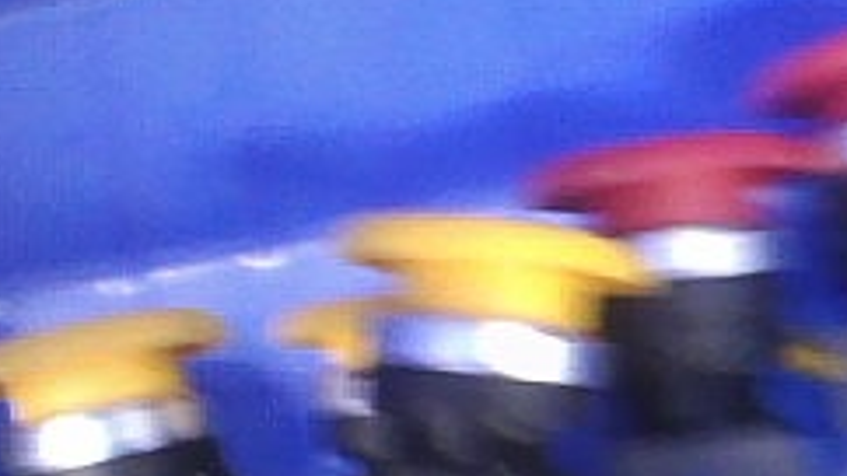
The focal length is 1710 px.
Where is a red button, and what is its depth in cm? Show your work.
Location: (694, 180)
Endpoints: (530, 195), (816, 173)
Apparent size = √((816 − 530)² + (195 − 173)²) = 287 px
Real size ≈ 3.8 cm
Distance from the camera = focal length × real size ÷ apparent size = 1710 × 3.8 ÷ 287 = 22.6 cm
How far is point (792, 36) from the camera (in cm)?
25.3
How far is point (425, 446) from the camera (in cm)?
20.0
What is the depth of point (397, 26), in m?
0.26
